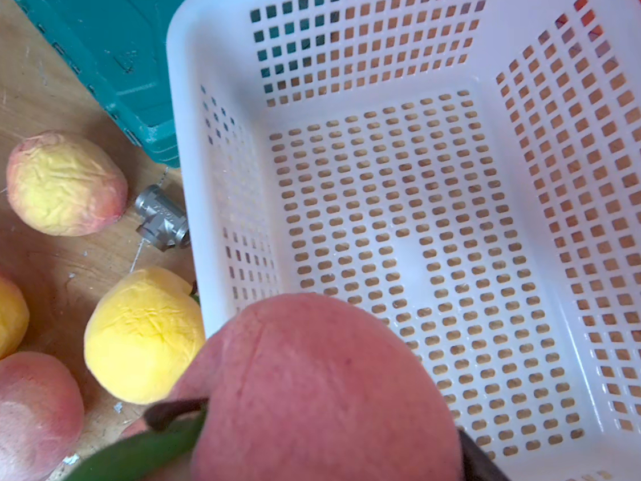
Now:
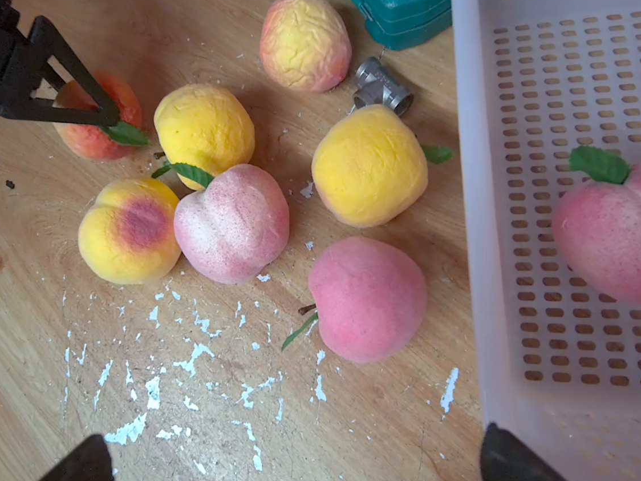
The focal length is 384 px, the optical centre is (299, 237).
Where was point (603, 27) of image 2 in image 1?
[363, 125]
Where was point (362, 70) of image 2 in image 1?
[141, 202]
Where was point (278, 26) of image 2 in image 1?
[20, 184]
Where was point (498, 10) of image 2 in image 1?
[268, 117]
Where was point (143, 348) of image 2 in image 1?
out of view
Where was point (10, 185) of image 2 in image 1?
out of view
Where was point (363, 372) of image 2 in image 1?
out of view
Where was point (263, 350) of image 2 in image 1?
out of view
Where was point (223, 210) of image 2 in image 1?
out of view
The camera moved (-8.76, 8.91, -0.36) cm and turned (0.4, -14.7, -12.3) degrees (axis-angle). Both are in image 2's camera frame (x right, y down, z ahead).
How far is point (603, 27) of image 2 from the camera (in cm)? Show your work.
Match in image 1: (363, 125)
Lens distortion: small, but non-square pixels can throw off triangulation
Estimated depth ~ 29.6 cm
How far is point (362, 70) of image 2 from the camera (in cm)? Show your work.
Match in image 1: (141, 202)
Lens distortion: small, but non-square pixels can throw off triangulation
Estimated depth ~ 31.2 cm
